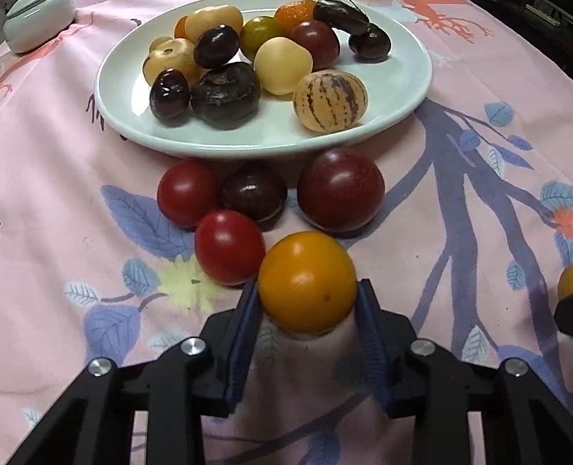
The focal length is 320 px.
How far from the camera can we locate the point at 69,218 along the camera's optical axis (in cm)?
15.9

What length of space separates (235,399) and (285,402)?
4.9 cm

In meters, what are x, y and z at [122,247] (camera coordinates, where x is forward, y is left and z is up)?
(0.149, 0.084, -0.009)

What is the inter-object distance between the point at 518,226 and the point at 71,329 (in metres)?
0.249

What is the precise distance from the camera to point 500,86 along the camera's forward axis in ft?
0.731

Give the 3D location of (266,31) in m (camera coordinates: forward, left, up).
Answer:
(0.201, 0.017, 0.147)

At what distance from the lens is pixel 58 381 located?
4.37 inches

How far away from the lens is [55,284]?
0.451 feet

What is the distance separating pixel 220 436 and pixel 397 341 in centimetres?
7.9

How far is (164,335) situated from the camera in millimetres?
126

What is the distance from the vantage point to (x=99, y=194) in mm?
165

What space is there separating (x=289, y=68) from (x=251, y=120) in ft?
0.136

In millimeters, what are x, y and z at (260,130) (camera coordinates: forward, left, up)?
(186, 16, 61)

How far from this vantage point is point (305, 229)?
0.156 metres

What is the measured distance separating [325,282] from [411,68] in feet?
0.627

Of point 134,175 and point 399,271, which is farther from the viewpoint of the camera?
point 134,175

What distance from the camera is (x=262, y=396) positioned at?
0.376 feet

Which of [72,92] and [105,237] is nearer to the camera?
[105,237]

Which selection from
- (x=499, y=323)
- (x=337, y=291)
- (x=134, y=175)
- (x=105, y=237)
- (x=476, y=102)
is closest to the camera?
(x=337, y=291)

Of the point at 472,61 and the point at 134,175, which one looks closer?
the point at 134,175

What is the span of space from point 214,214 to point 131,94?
14.3 centimetres

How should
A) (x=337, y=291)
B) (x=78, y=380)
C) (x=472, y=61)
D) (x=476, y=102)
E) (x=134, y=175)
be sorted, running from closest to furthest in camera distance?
(x=78, y=380), (x=337, y=291), (x=134, y=175), (x=476, y=102), (x=472, y=61)

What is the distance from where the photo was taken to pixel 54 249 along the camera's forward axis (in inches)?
5.83
